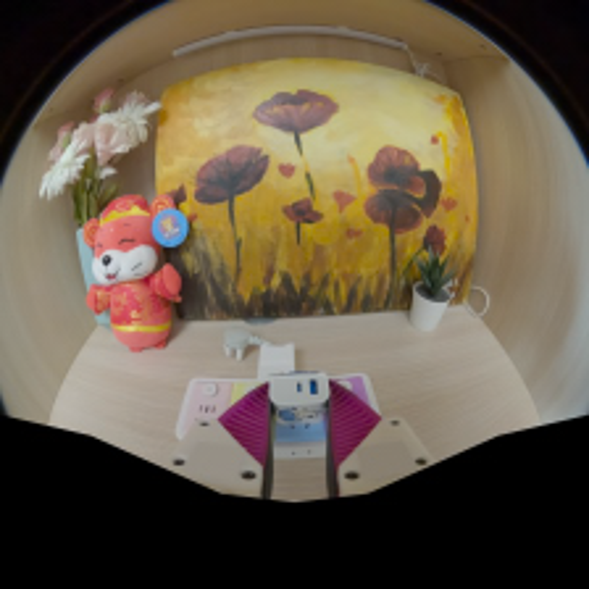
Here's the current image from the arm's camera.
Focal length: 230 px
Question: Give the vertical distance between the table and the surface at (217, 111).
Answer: 12.2 inches.

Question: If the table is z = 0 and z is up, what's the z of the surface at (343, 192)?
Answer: 6.9 inches.

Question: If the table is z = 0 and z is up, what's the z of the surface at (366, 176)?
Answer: 7.8 inches.

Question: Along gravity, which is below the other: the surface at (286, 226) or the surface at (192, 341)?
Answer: The surface at (192, 341).

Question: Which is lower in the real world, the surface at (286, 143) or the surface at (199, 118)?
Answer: The surface at (286, 143).

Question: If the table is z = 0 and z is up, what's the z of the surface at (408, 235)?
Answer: 4.7 inches.

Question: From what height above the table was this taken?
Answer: 8.8 inches.

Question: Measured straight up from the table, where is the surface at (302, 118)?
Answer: 11.0 inches.

